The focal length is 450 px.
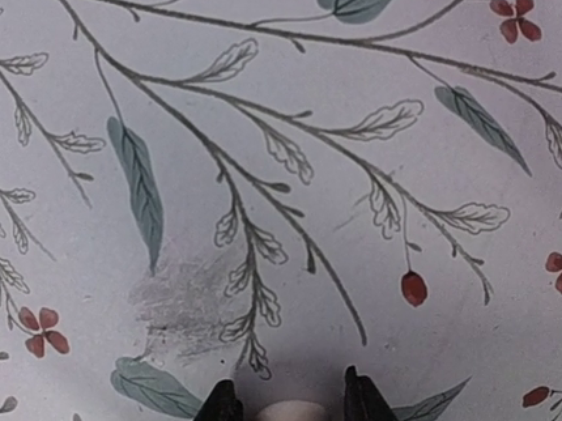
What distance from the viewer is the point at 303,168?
94 mm

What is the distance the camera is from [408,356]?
0.321 ft

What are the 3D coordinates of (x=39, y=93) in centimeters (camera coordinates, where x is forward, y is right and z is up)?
(9.4, -5.8, 2.7)

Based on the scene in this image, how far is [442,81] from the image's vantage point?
3.61 inches

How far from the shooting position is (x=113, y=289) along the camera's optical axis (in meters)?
0.098

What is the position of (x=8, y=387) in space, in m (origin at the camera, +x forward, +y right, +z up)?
(0.102, -0.075, -0.051)

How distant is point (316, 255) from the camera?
0.315ft

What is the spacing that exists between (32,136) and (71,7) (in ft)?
0.108

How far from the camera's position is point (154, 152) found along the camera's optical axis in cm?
9.5

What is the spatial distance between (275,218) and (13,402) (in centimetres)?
9.0

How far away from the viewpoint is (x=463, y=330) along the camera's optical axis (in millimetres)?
97

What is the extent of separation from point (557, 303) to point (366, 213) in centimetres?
5.6

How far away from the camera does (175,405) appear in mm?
100

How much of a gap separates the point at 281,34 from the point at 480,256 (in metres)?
0.067

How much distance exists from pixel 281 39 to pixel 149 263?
0.188ft

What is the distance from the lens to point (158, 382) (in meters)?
0.100

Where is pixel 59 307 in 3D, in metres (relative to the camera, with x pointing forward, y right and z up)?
(0.099, -0.054, -0.025)

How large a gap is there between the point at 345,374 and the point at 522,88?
0.078m
